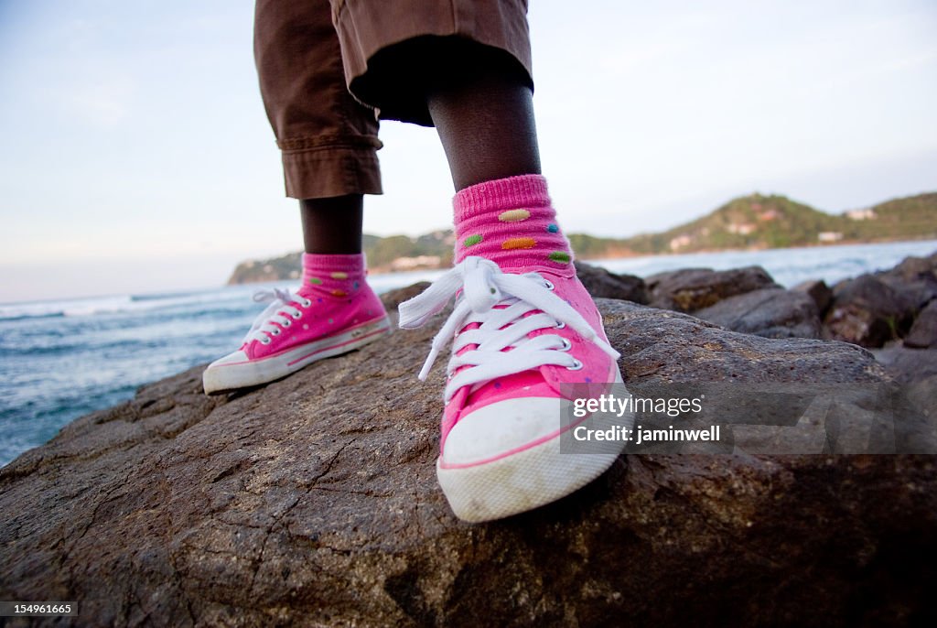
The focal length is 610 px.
How far from the white rubber toe cap at (501, 429) is the polka dot sock at (511, 225)? (in m)

Approx. 0.124 m.

How far back from the lens is the shoelace bow at (492, 322)? (in m)

Approx. 0.310 m.

Tell me the distance between the camera and the white rubber sole at (523, 476). (in m)

Approx. 0.242 m.

Camera-to-pink sneaker at (511, 384) range? (in m)

Approx. 0.278 m.

Looking at this photo, what's the depth of the white rubber toe cap at (501, 429)? (in m)

Approx. 0.250 m.

